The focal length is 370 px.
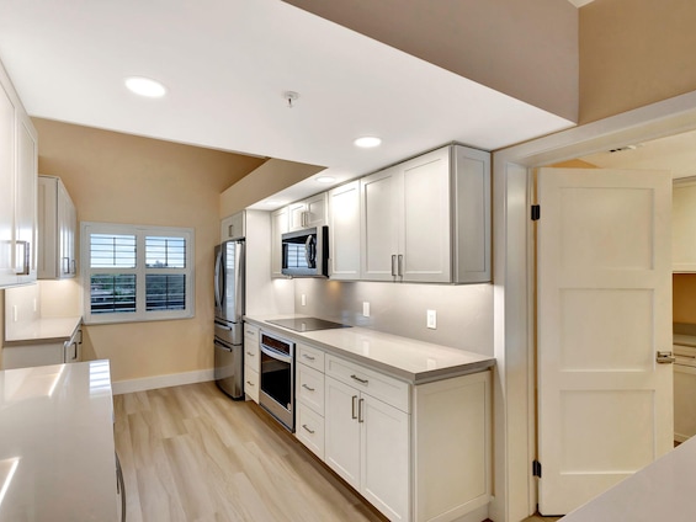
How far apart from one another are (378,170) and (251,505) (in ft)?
7.73

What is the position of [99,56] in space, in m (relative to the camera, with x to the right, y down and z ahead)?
(-0.79, -0.65, 1.15)

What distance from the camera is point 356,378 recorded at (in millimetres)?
2322

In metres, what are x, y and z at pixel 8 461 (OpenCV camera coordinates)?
(-0.96, 0.57, 1.00)

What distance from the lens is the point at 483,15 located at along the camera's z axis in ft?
4.74

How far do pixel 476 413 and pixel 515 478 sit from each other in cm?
45

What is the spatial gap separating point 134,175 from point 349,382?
3.78m

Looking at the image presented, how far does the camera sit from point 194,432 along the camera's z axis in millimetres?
3281

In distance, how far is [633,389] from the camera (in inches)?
88.0

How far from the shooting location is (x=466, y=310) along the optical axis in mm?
2419

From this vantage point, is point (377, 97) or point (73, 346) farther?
point (73, 346)

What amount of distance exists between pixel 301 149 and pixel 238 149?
36 centimetres

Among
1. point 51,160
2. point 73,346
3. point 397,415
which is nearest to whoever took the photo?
point 397,415

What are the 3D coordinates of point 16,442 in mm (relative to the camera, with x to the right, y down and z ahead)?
(-1044, 572, 1120)

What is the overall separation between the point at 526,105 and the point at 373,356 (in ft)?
4.94

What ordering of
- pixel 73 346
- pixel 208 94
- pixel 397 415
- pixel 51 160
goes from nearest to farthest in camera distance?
pixel 208 94 < pixel 397 415 < pixel 73 346 < pixel 51 160

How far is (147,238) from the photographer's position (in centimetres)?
452

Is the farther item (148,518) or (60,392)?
(148,518)

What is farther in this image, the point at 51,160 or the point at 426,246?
the point at 51,160

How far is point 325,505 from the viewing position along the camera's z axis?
2316 mm

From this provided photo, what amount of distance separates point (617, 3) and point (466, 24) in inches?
35.2

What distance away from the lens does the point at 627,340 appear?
7.39ft

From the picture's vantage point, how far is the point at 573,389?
2250 millimetres
